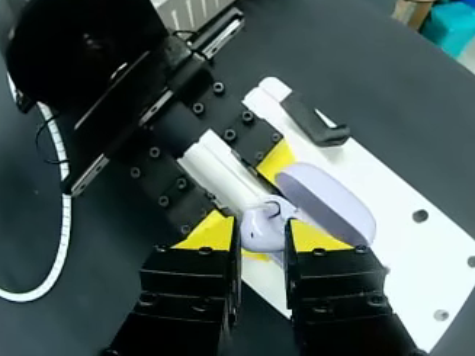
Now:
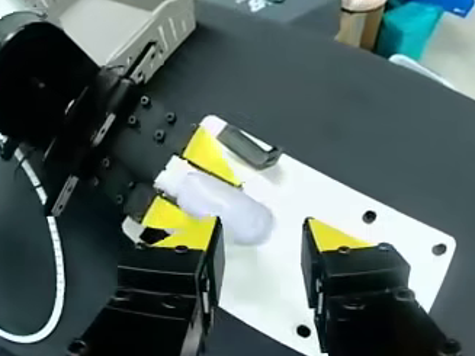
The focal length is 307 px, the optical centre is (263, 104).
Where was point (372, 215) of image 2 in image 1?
[424, 215]
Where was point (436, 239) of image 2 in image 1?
[474, 250]
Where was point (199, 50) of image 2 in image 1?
[263, 4]
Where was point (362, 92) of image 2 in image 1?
[427, 84]
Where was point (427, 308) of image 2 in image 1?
[451, 317]
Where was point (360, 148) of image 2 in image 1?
[419, 143]
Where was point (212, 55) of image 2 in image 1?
[277, 14]
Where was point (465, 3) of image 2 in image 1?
out of view
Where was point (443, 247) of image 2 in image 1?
out of view
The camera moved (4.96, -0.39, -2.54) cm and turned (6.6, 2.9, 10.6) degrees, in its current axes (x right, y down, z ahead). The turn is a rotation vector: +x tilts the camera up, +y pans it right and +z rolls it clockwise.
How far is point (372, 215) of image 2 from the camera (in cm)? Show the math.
Match in image 1: (424, 215)
Lens distortion: too large to triangulate
Estimated depth ≈ 26.0 cm
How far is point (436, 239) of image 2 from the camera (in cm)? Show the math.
Match in image 1: (474, 250)
Lens distortion: too large to triangulate
Estimated depth ≈ 24.2 cm
